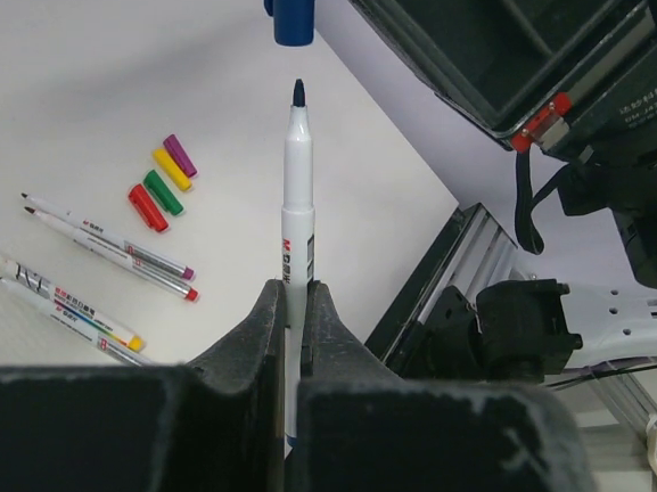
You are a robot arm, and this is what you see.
1. When you look at this photo, can you tell me which of the two, the point at (358,138) or the point at (426,375), is positioned farther away from the camera that took it?
point at (358,138)
2. I want to know how far the point at (531,294) is from the point at (93,232). Measure in m. Digits only.
0.358
3. Depth of the point at (112,108) from the viewer (m)? Digits only.
0.381
4. what depth is the point at (264,98) at
Measure in m. Digits only.
0.503
5. Of the point at (93,232) and the point at (522,51), which is a longer way from the camera?
point at (93,232)
6. How distant is the point at (426,375) from the point at (358,138) (m)? Digits only.
0.304
7. Along the viewing direction, how far away is the point at (531,294) (m)? Digits only.
0.388
